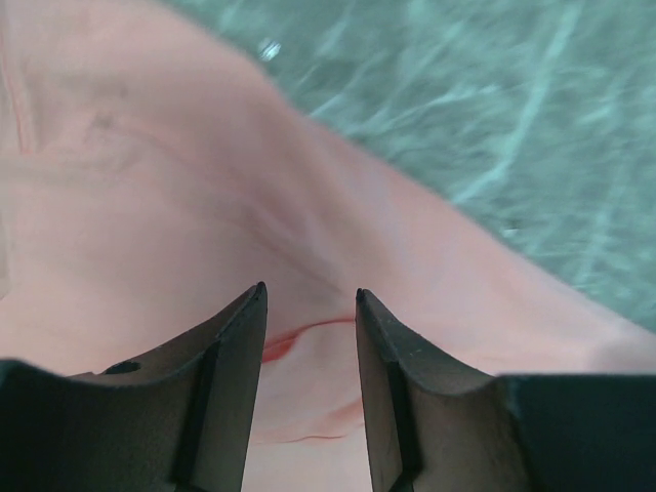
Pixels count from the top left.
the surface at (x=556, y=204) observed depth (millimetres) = 258
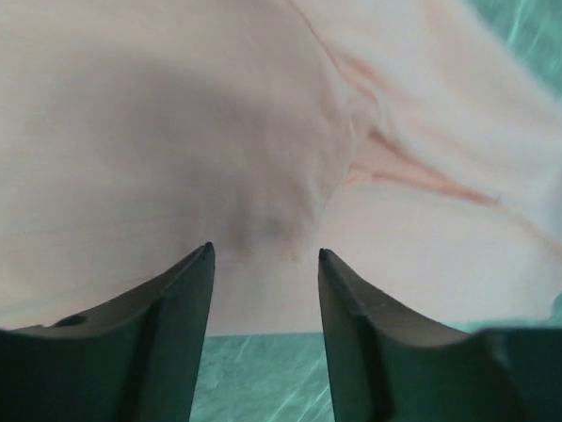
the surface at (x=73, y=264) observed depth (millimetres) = 163
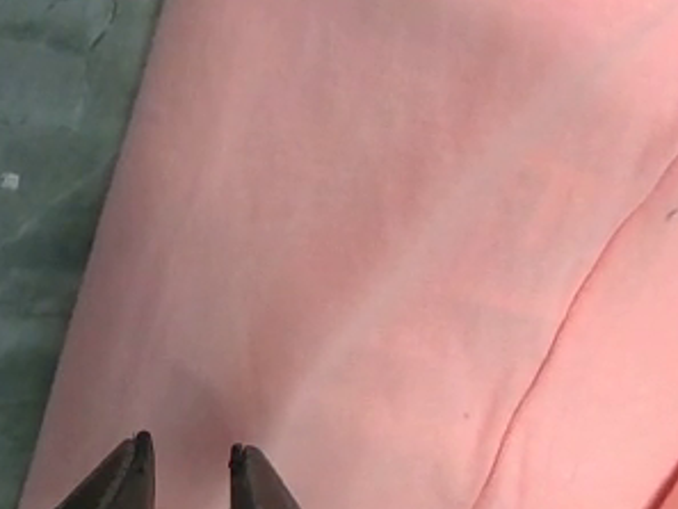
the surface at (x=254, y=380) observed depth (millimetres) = 171
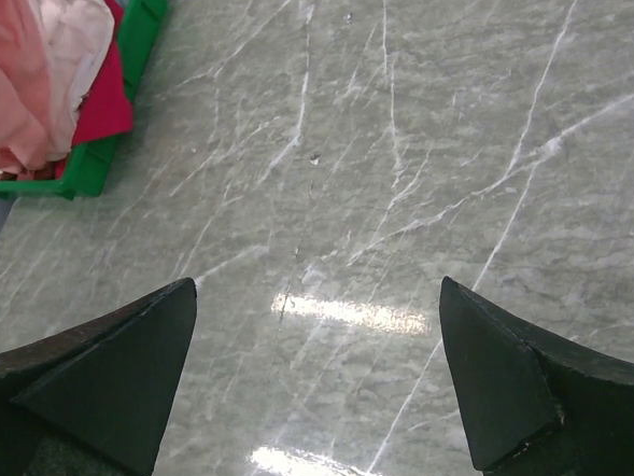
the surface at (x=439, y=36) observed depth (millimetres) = 459
